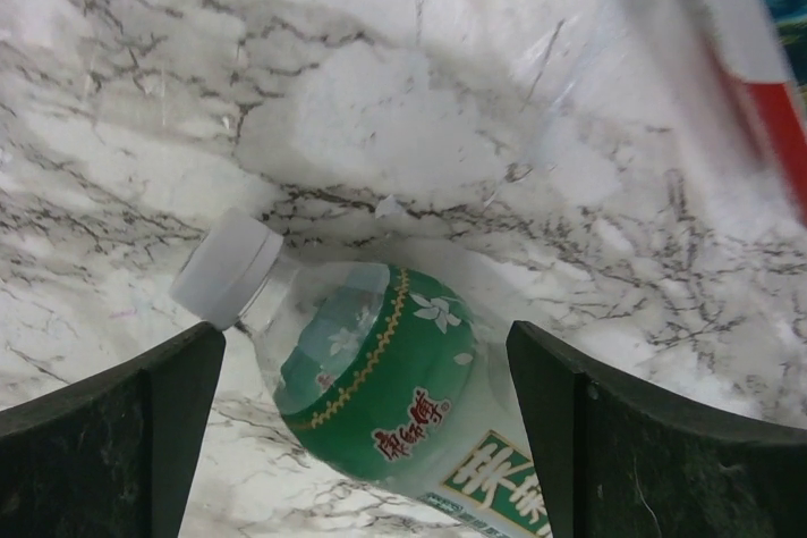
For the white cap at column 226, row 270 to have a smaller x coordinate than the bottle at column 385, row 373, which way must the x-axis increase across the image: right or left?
right

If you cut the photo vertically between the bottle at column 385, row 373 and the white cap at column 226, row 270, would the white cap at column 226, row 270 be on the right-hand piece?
no

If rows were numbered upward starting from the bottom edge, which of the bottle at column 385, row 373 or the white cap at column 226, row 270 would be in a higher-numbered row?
the white cap

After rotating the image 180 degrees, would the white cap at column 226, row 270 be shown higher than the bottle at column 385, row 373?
no

